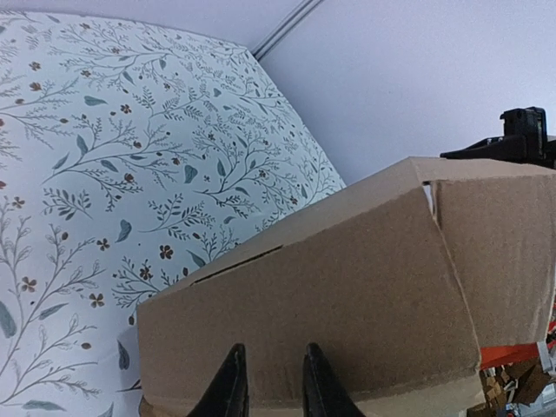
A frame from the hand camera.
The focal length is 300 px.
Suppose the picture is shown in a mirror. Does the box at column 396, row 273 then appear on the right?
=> No.
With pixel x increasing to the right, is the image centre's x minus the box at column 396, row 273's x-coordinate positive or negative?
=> Negative.
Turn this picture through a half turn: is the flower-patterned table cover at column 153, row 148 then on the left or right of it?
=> Right.
